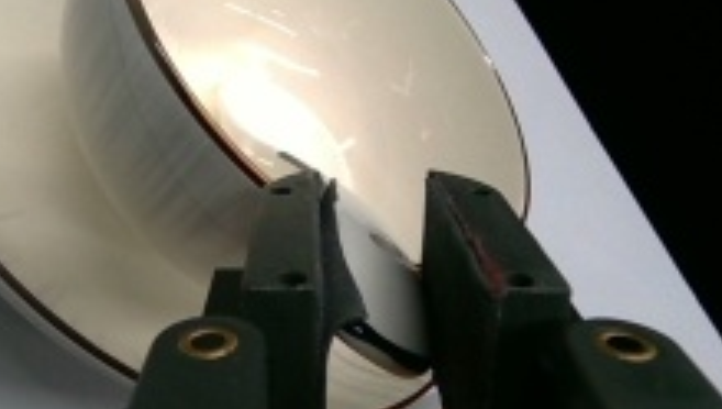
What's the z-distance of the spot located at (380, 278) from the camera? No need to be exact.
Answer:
4 inches
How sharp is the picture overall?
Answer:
The picture is rather soft and blurry, with little fine detail.
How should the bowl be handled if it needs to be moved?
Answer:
Grip it gently and keep it level, since it could chip or tip if knocked.
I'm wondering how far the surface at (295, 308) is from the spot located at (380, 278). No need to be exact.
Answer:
1 inch
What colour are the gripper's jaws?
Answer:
The jaws are a dark grey, close to black.
